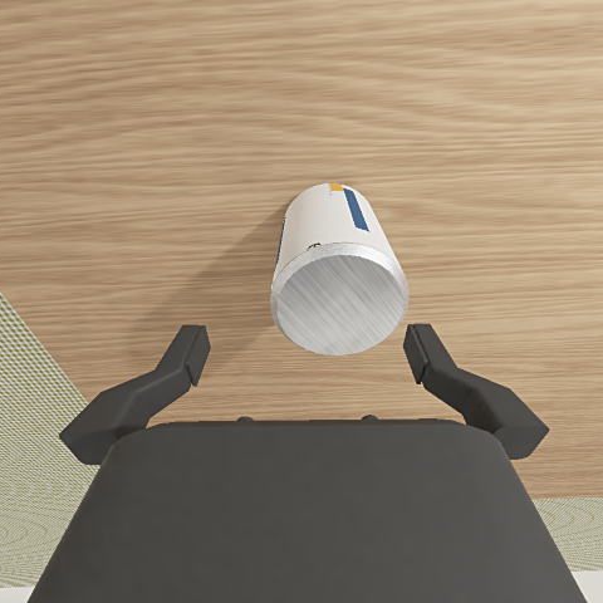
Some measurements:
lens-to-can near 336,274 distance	0.147 m
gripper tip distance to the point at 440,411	0.331 m
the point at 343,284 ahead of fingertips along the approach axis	0.018 m
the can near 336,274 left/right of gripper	right
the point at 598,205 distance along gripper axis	0.127 m
